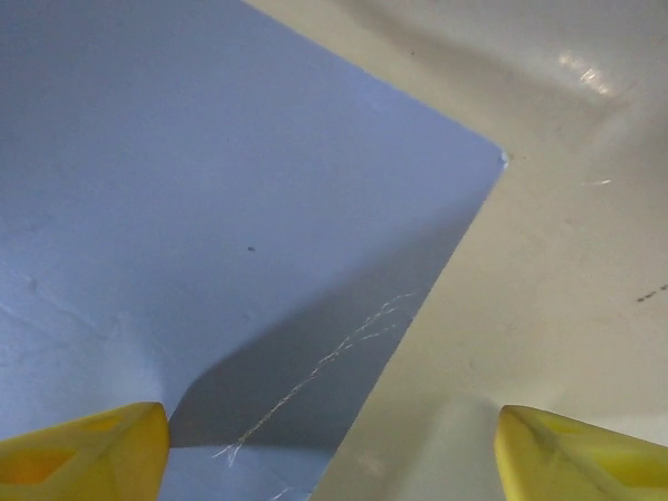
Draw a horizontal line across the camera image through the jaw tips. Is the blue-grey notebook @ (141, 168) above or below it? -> Above
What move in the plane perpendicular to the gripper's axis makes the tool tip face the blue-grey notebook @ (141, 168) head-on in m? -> Left 0.039 meters, up 0.051 meters
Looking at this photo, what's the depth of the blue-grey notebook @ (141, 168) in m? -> 0.088 meters
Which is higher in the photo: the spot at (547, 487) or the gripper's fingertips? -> The gripper's fingertips
